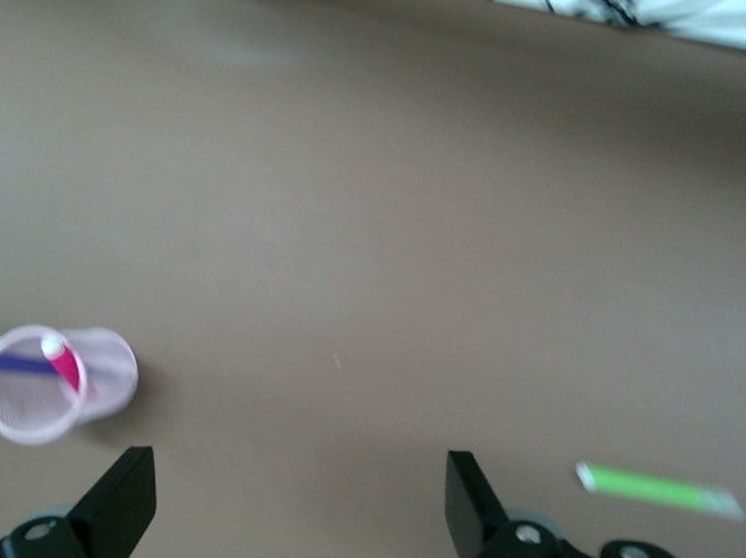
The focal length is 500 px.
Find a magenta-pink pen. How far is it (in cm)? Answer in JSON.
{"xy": [57, 350], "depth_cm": 39.7}
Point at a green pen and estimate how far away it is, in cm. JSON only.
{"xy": [601, 479], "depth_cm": 44.4}
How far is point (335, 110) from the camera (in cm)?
50.2
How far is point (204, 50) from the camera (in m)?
0.520
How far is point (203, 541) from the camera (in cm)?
46.7
